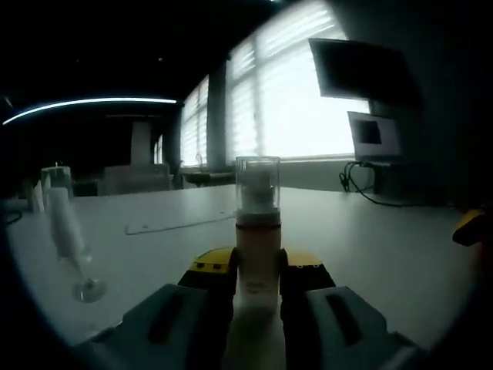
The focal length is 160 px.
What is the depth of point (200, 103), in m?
2.96
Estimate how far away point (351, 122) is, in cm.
65.5
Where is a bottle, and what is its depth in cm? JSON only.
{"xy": [257, 173], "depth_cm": 9.8}
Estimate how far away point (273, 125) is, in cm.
156.1
